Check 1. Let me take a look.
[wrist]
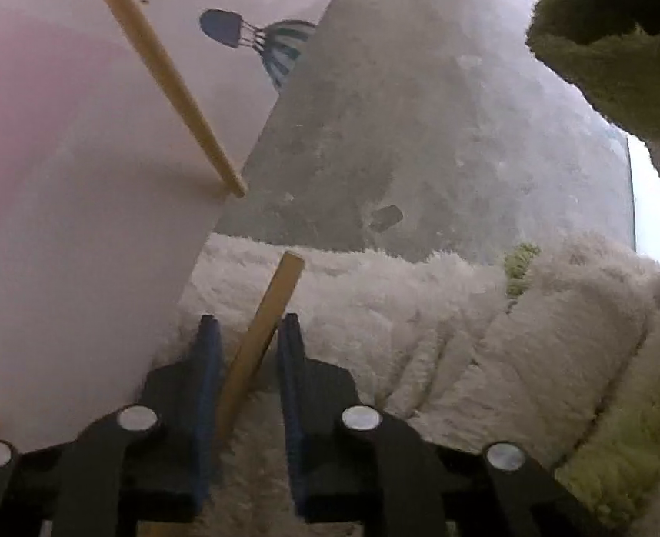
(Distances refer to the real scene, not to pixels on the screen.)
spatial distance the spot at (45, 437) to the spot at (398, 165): 75.4 cm
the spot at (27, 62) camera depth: 10.1 cm
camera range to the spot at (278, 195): 68.5 cm
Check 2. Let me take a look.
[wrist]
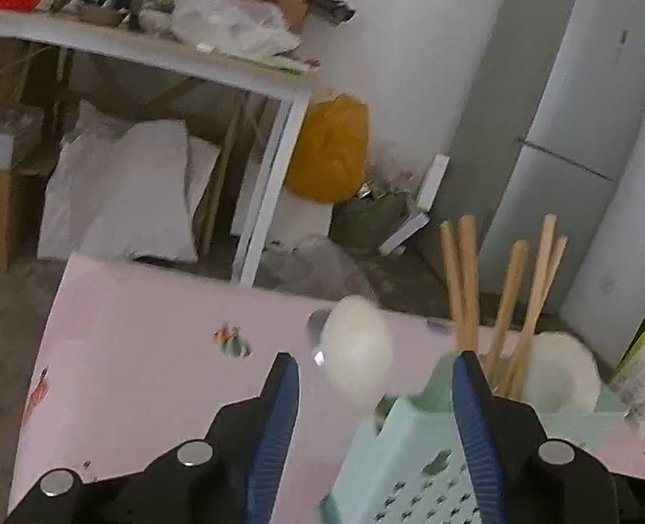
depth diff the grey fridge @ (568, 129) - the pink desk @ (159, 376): 133.1 cm
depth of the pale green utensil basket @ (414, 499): 26.4 cm
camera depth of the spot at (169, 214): 149.6 cm
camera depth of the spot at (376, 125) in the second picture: 219.5 cm
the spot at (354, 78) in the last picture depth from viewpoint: 209.0 cm
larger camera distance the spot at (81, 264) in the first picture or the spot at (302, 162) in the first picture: the spot at (302, 162) in the first picture
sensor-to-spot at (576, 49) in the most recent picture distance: 157.1 cm
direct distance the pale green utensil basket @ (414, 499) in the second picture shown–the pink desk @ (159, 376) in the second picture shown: 23.8 cm
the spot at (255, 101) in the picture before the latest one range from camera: 12.4 cm
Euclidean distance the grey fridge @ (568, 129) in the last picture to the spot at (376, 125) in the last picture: 89.9 cm
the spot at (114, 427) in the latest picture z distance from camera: 32.0 cm
